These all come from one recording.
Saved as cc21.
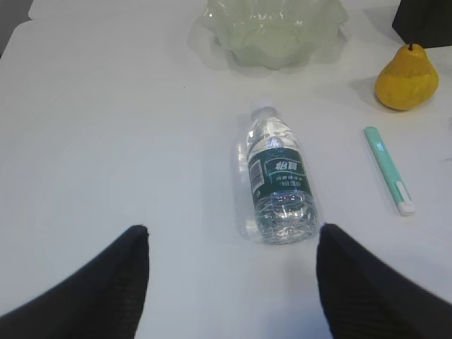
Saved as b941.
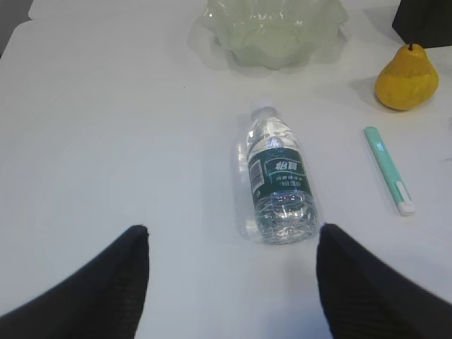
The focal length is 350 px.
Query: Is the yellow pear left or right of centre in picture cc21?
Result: right
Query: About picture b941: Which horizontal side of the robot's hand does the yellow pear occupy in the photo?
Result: right
